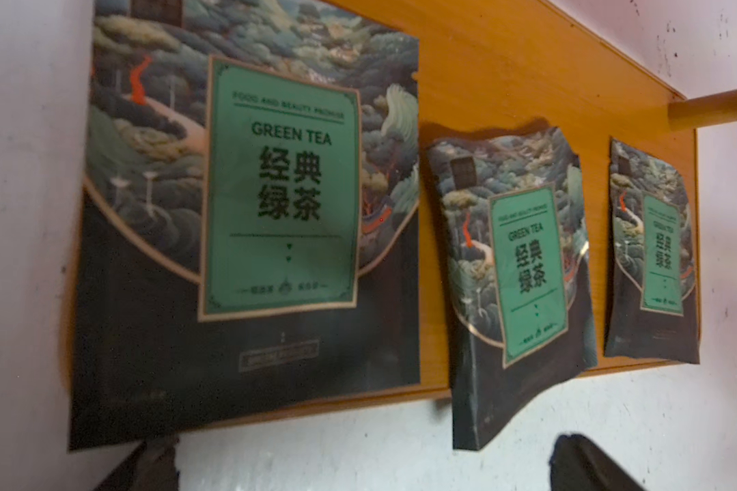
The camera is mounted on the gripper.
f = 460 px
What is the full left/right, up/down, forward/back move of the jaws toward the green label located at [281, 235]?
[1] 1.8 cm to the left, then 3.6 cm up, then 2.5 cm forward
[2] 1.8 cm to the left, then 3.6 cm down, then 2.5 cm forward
1
